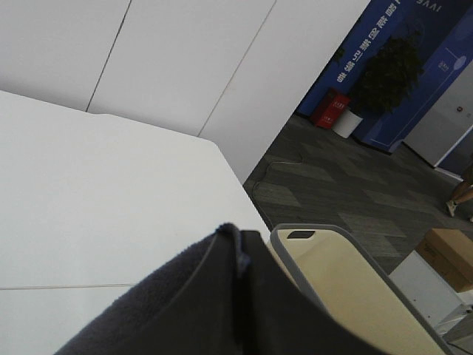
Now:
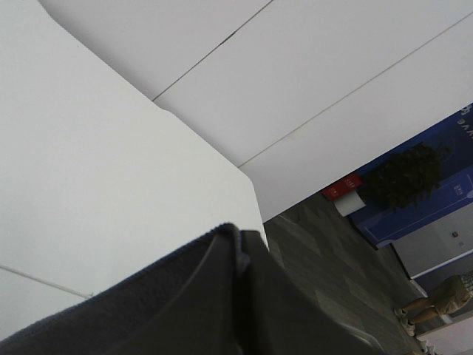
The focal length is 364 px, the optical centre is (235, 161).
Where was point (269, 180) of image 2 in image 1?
[232, 134]
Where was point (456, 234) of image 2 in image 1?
[460, 108]
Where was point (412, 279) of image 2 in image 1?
[436, 167]
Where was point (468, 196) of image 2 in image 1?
[455, 68]
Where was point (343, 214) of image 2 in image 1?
[345, 136]
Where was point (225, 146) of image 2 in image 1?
[176, 121]
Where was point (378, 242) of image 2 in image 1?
[389, 147]
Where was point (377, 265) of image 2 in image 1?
[395, 168]
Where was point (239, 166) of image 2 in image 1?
[198, 133]
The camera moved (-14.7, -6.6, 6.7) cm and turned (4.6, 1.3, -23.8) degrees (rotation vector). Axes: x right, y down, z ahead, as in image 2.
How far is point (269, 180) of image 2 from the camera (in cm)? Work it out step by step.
In image 1: (232, 134)
Lens distortion: small
With the camera's turn undone = (232, 134) rotated by (-4.6, -1.3, 23.8) degrees = (229, 162)
Shift in x = 229 - 269 = -40 px
Pixels from centre = 229 - 235 = -6 px
Depth = (focal length × move right - pixels from centre × move ahead) / shift = (364 × (-14.7) - (-6) × 6.7) / (-40) = (-5350.8 - (-40.2)) / (-40) = -5310.6 / (-40) = 132.8 cm
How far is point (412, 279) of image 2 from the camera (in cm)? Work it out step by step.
In image 1: (436, 167)
Lens distortion: small
With the camera's turn undone = (436, 167) rotated by (-4.6, -1.3, 23.8) degrees = (403, 275)
Shift in x = 403 - 412 = -9 px, too small to triangulate
Depth by eye ≈ 670.8 cm
